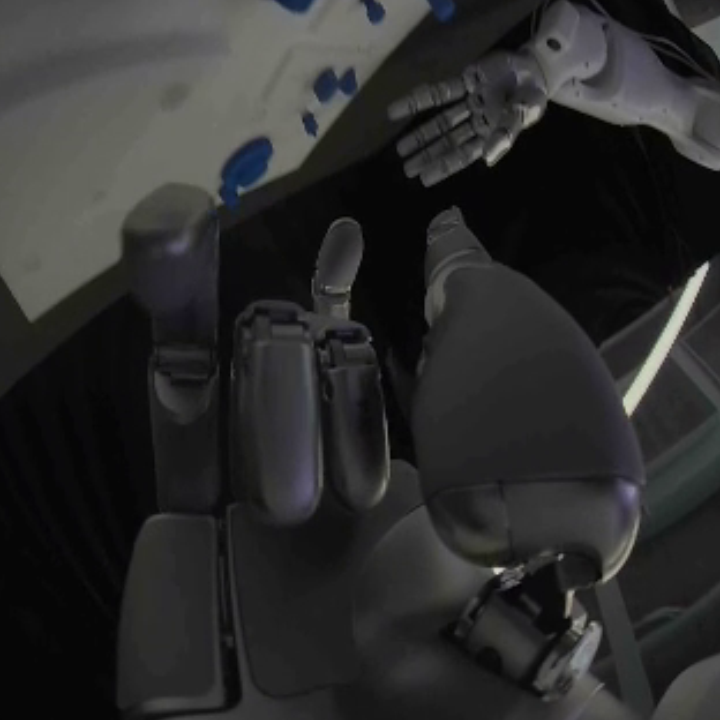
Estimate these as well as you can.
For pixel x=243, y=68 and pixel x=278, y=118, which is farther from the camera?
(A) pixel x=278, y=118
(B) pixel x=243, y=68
A

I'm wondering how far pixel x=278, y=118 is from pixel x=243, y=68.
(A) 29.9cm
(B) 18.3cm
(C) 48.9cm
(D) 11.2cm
D

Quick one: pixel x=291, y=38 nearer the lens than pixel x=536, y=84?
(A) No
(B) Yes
B

